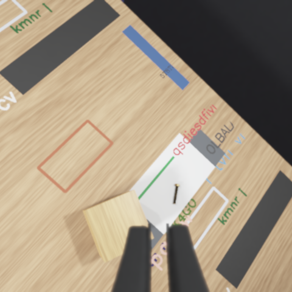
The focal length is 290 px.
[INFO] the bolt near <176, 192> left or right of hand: right
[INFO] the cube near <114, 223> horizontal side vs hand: left
